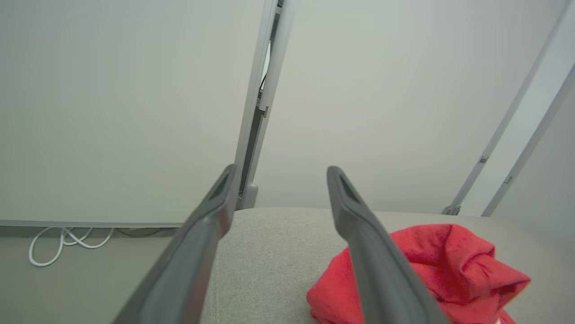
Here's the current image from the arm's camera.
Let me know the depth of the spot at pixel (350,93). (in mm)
It's roughly 696 mm from the lens.
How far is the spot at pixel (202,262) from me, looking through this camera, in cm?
The depth is 6.6 cm.
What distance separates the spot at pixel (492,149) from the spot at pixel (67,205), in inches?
Straight line: 67.3 in.
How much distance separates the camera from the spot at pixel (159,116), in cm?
Depth: 55.9 cm.
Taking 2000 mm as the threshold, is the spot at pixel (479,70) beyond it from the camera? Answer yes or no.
No
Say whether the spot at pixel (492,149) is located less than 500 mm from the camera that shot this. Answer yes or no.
No
